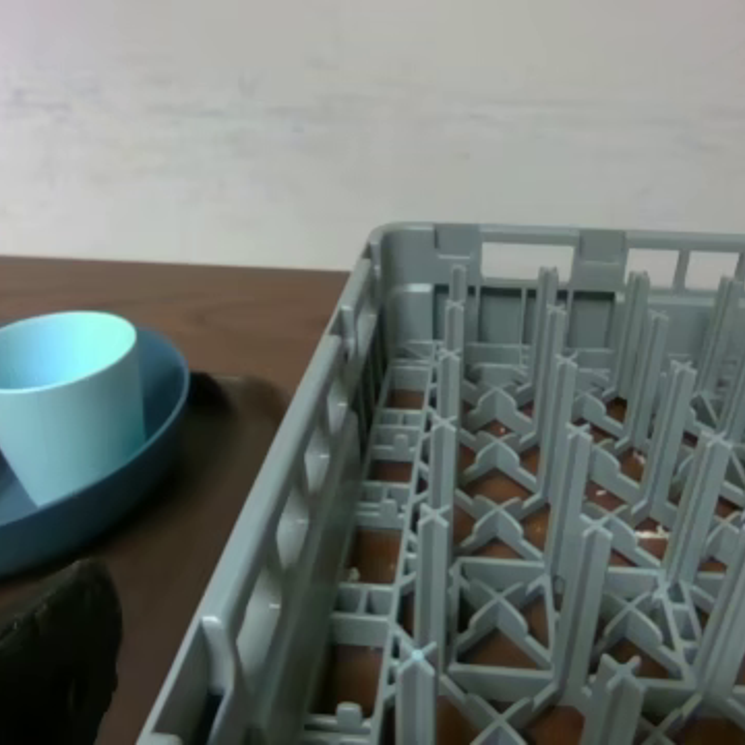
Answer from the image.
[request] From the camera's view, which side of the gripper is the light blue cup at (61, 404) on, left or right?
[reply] left
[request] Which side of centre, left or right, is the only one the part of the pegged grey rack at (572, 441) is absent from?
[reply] left
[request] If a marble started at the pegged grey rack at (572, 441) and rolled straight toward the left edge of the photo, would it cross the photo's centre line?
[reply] yes
